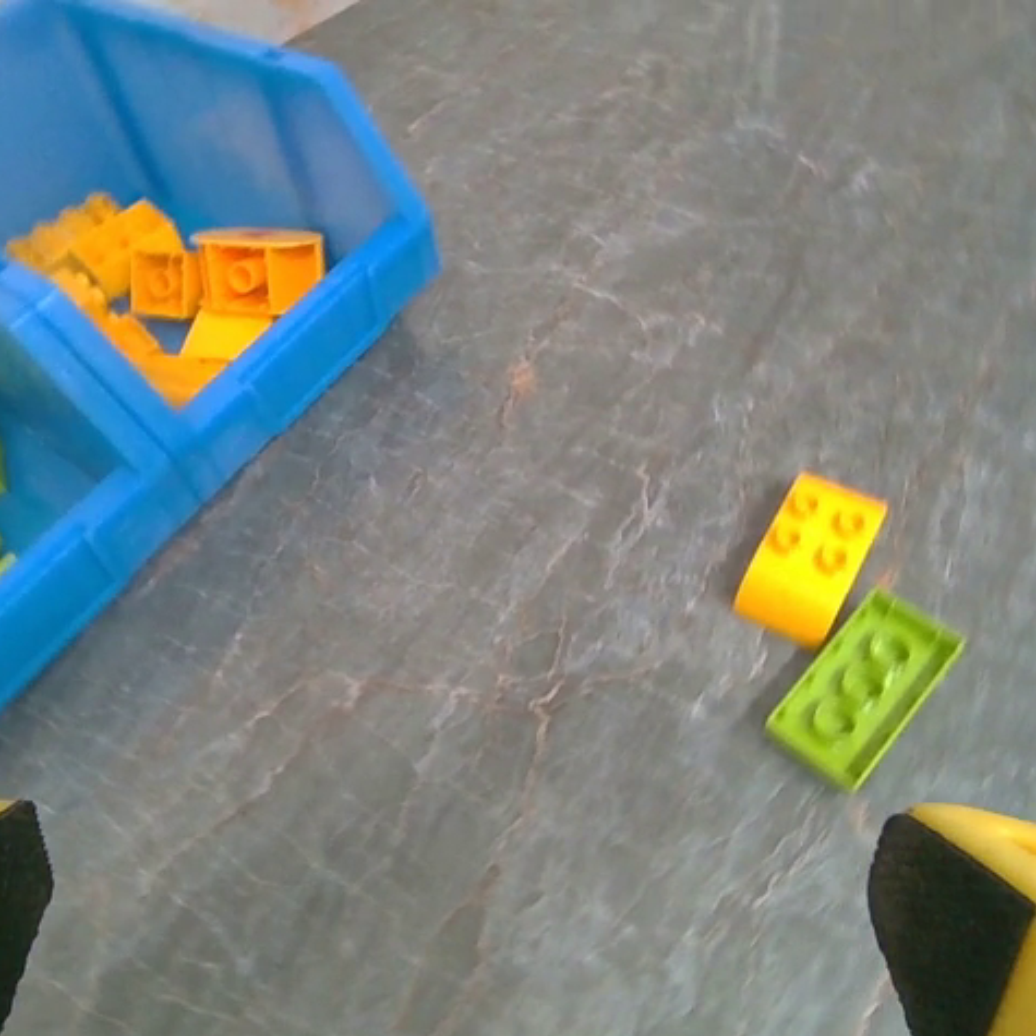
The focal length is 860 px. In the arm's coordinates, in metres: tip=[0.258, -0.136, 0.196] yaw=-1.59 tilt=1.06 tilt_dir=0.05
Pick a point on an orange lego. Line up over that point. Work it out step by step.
Orange lego: pixel (812, 555)
Going straight down, the gripper lands at: (551, 1009)
Gap right in the picture ≈ 0.098 m
Gap up in the picture ≈ 0.133 m
Picture right, in the arm's axes = (cos(yaw), sin(yaw)) = (cos(-1.59), sin(-1.59)) = (-0.019, -1.000)
Picture up, in the arm's axes = (-sin(yaw), cos(yaw)) = (1.000, -0.019)
Move = gap right × picture right + gap up × picture up = 0.098 × (-0.019, -1.000) + 0.133 × (1.000, -0.019) = (0.131, -0.101) m
Target = tip + move = (0.258, -0.136) + (0.131, -0.101) = (0.389, -0.237) m
Distance to move = √(0.131² + (-0.101)²) = 0.165 m
Lined up already (within 0.02 m)? 0.165 ≥ 0.02, so no
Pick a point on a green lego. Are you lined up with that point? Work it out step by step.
Green lego: pixel (840, 718)
Going straight down, the gripper lands at: (551, 1009)
Gap right in the picture ≈ 0.097 m
Gap up in the picture ≈ 0.079 m
Picture right, in the arm's axes = (cos(yaw), sin(yaw)) = (cos(-1.59), sin(-1.59)) = (-0.019, -1.000)
Picture up, in the arm's axes = (-sin(yaw), cos(yaw)) = (1.000, -0.019)
Move = gap right × picture right + gap up × picture up = 0.097 × (-0.019, -1.000) + 0.079 × (1.000, -0.019) = (0.077, -0.099) m
Target = tip + move = (0.258, -0.136) + (0.077, -0.099) = (0.335, -0.235) m
Distance to move = √(0.077² + (-0.099)²) = 0.125 m
Lined up (within 0.02 m)? 0.125 ≥ 0.02, so no
